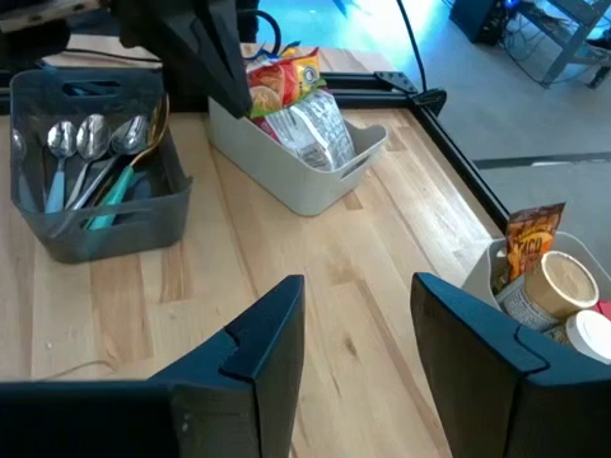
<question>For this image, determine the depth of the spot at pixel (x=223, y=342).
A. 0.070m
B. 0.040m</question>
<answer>A</answer>
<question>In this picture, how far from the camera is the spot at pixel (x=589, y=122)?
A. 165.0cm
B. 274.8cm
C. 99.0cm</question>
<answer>B</answer>
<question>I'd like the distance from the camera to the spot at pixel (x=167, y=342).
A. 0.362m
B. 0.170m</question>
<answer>A</answer>
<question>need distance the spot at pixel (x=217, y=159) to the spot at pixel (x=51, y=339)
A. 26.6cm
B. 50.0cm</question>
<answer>A</answer>
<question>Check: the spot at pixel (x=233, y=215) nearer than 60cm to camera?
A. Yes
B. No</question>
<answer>A</answer>
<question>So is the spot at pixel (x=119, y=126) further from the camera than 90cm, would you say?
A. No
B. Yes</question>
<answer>A</answer>
